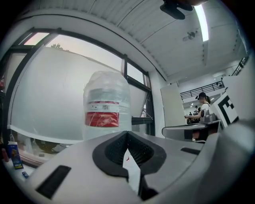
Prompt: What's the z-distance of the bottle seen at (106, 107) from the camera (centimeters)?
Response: Approximately 22.3 centimeters.

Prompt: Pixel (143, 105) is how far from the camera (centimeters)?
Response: Pixel (143, 105) sits about 143.3 centimeters away.

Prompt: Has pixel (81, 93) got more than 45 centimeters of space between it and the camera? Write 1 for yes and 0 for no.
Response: 1

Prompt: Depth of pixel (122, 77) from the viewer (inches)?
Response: Somewhere near 11.5 inches.

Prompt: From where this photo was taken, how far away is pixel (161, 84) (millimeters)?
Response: Somewhere near 1664 millimeters.

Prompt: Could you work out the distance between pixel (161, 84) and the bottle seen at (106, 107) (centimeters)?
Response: That's roughly 193.5 centimeters.

